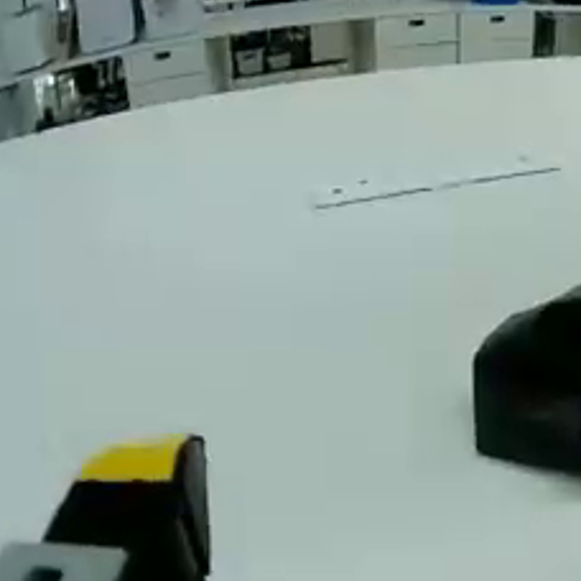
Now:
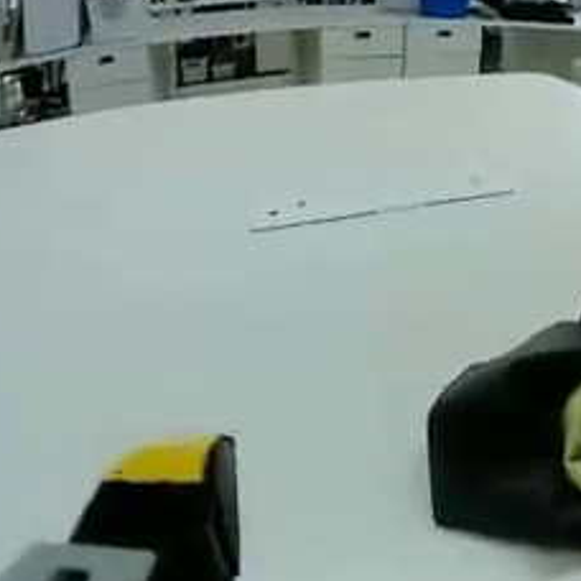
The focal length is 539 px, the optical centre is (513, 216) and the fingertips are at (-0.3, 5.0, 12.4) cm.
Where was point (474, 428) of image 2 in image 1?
[512, 368]
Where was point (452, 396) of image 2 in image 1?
[494, 341]
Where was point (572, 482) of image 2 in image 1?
out of view
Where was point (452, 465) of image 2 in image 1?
[493, 401]
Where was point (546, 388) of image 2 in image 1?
[577, 334]
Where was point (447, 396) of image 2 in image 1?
[490, 341]
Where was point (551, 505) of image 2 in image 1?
[579, 437]
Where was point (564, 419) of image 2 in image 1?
out of view
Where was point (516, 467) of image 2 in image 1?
[548, 402]
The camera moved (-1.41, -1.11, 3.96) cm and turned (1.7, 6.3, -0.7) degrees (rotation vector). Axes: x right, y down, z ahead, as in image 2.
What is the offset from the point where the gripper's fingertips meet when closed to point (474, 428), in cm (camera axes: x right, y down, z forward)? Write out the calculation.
In image 1: (512, 368)
Lens distortion: too large to triangulate
Estimated depth ≈ 25.5 cm
Right of the camera ≈ -2.0 cm
Down from the camera ≈ 10.7 cm
Offset = (right, down, depth) − fingertips = (-2.0, 10.7, 25.5) − (-0.3, 5.0, 12.4) = (-1.7, 5.7, 13.1) cm
If I closed now, would that point be between the fingertips? no
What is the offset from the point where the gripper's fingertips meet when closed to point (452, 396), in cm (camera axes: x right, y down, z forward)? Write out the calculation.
In image 1: (494, 341)
Lens distortion: too large to triangulate
Estimated depth ≈ 26.4 cm
Right of the camera ≈ -3.2 cm
Down from the camera ≈ 9.2 cm
Offset = (right, down, depth) − fingertips = (-3.2, 9.2, 26.4) − (-0.3, 5.0, 12.4) = (-2.9, 4.2, 14.0) cm
If I closed now, would that point be between the fingertips? no
